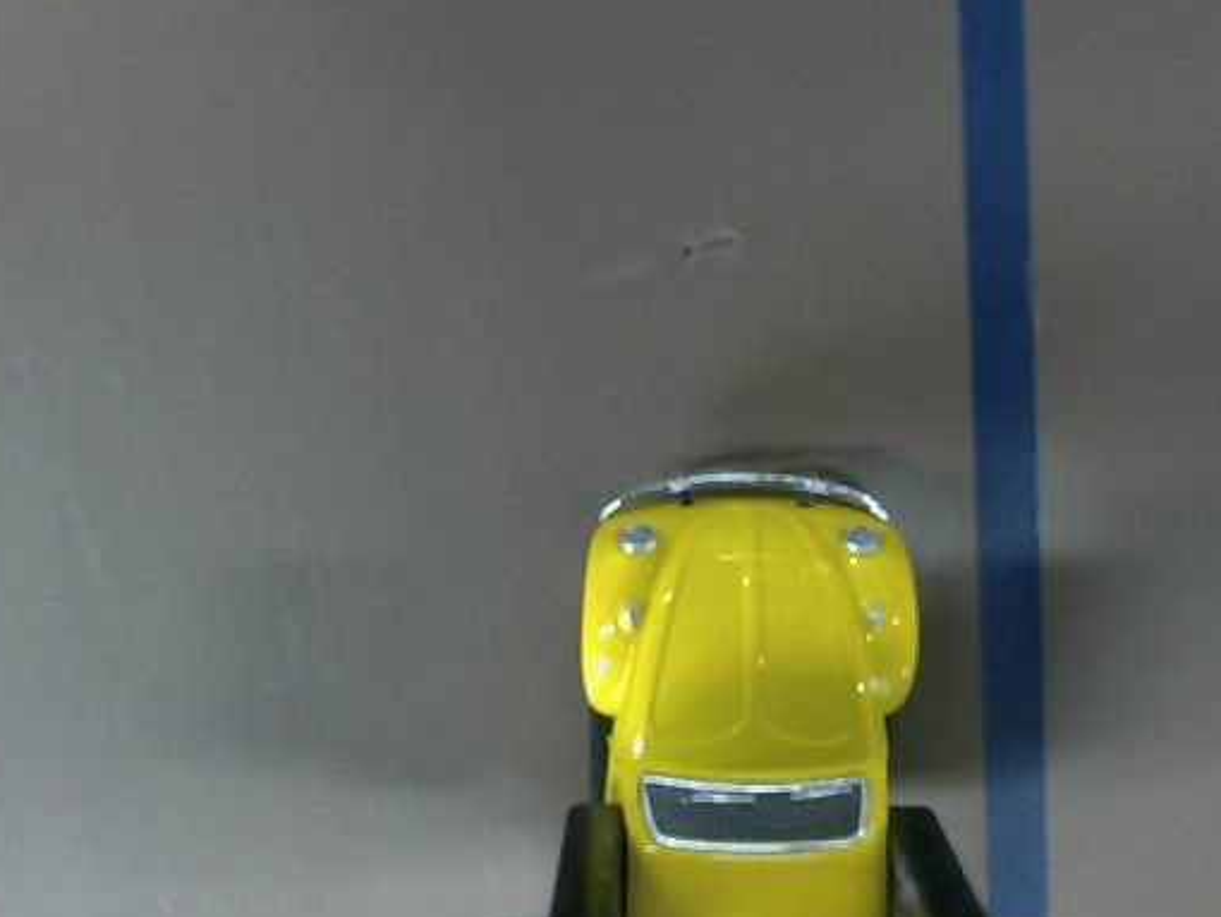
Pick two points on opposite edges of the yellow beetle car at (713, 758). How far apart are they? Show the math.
Real size ≈ 3.6 cm
Edges: (606, 758), (887, 758)
Apparent size = 887 − 606 = 281 px
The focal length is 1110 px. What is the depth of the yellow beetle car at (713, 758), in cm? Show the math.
Depth = focal length × real size / apparent size = 1110 × 3.6 / 281 = 14.2 cm
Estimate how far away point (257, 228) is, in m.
0.17
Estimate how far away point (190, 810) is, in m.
0.18
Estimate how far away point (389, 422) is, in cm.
17.6
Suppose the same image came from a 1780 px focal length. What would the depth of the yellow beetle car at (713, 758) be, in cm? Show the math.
Depth = focal length × real size / apparent size = 1780 × 3.6 / 281 = 22.8 cm
